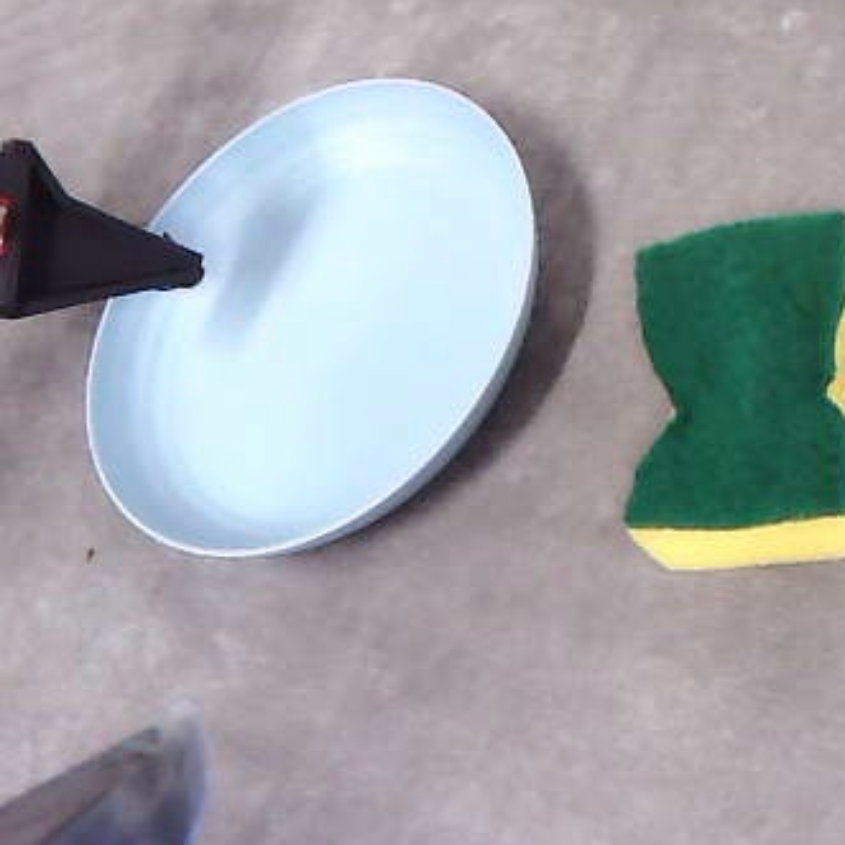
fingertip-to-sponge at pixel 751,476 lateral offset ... 44 millimetres to the right.
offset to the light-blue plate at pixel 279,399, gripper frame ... 120 millimetres to the left, 44 millimetres down, 316 millimetres forward.
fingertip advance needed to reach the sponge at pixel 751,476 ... 184 millimetres.
